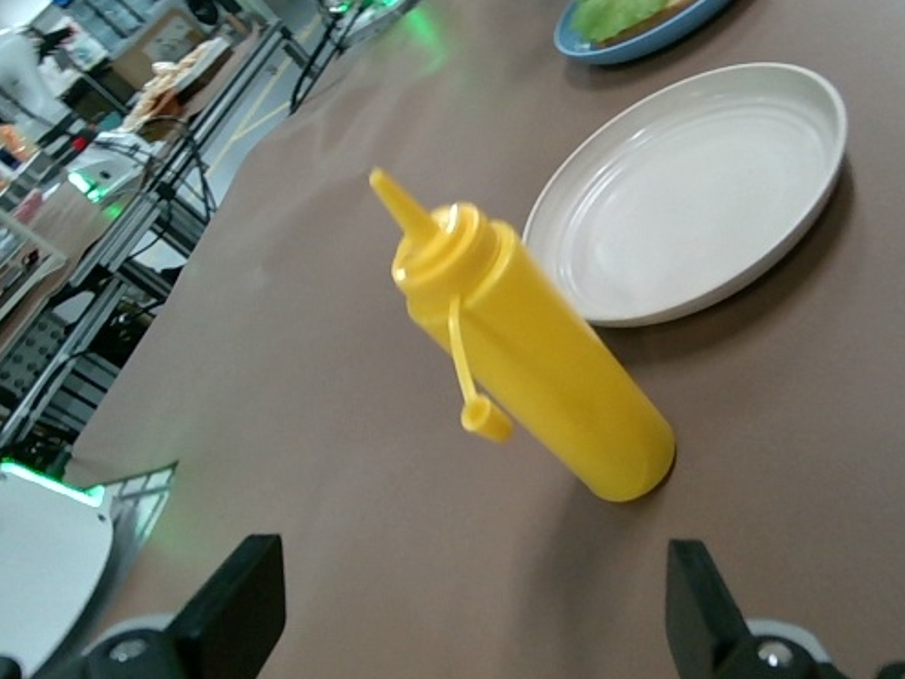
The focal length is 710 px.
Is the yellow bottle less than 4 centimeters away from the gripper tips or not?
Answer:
no
